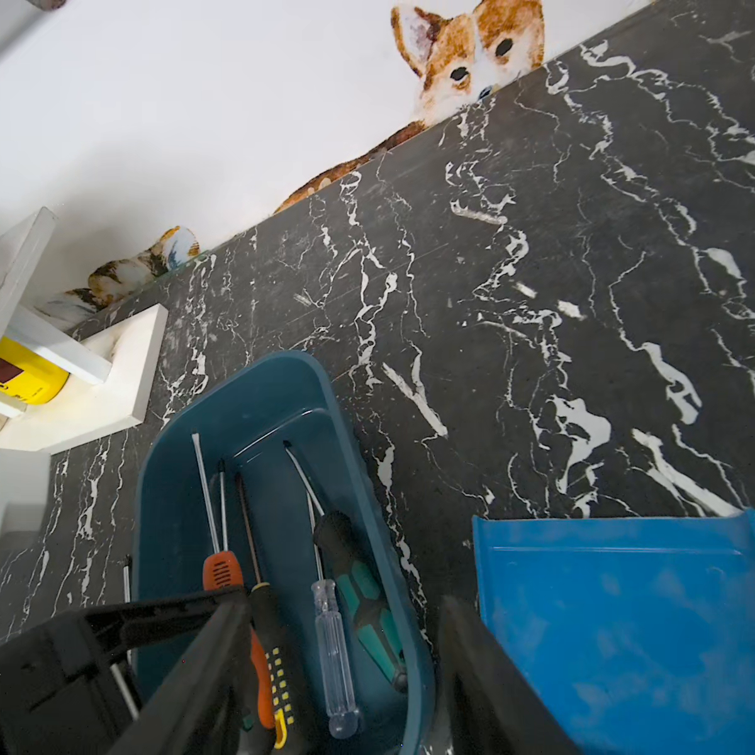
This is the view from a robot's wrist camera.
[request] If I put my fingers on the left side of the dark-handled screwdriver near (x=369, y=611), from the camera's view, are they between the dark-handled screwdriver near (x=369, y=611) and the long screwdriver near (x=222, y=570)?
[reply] Yes.
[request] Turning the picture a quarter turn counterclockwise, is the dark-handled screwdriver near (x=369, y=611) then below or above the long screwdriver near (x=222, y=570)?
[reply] Above.
